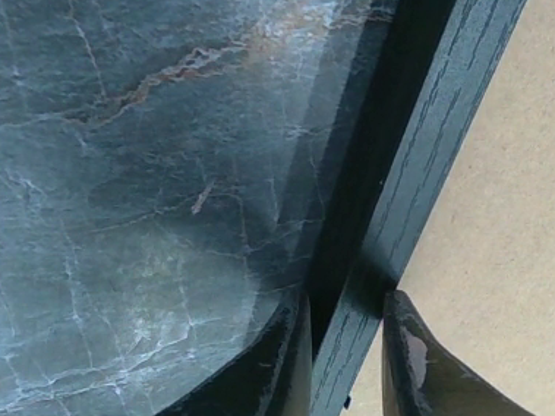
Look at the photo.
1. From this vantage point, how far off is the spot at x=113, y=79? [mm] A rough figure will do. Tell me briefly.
105 mm, roughly.
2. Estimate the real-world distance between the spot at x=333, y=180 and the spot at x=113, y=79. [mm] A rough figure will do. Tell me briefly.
50 mm or so.
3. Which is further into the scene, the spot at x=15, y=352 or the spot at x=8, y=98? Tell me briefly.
The spot at x=15, y=352 is deeper.
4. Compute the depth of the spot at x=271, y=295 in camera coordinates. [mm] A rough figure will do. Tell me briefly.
The spot at x=271, y=295 sits about 150 mm away.
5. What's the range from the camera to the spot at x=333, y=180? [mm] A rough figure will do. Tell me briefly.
It's 134 mm away.
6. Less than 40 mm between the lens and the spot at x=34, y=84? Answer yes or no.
no
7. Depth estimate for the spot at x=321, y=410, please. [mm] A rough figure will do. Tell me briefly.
The spot at x=321, y=410 sits about 169 mm away.
